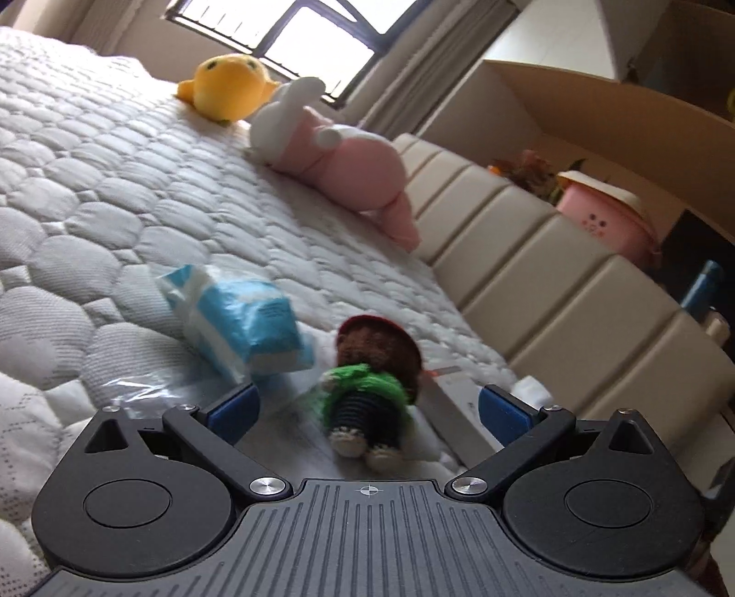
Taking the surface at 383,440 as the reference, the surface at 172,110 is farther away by 41.7 centimeters.
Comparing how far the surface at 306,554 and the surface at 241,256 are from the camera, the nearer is the surface at 306,554.
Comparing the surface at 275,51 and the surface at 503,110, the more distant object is the surface at 275,51.
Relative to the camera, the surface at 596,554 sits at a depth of 3.5 centimeters.
